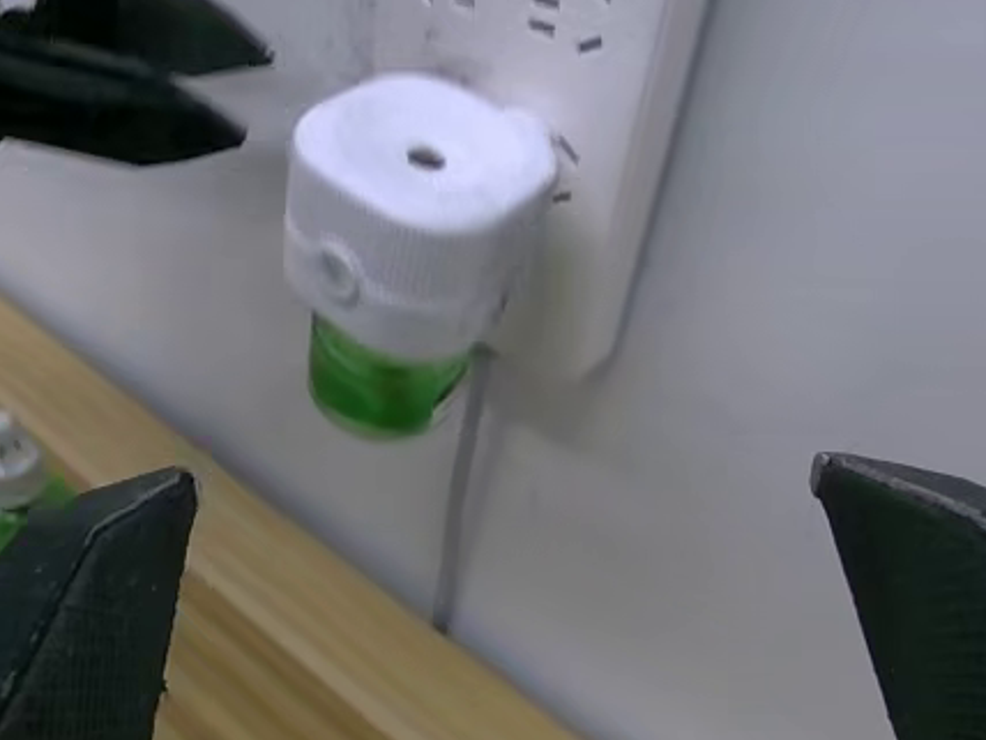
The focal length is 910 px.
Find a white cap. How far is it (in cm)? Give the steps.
Location: (10, 462)
Edges: (12, 416), (12, 508)
Size in the image = 508 − 416 = 92 px
Actual size ≈ 4.1 cm
Distance = focal length × actual size ÷ size in the image = 910 × 4.1 ÷ 92 = 40.6 cm
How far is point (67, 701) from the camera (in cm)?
6.9
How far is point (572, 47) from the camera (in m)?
0.230
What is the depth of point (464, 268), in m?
0.203
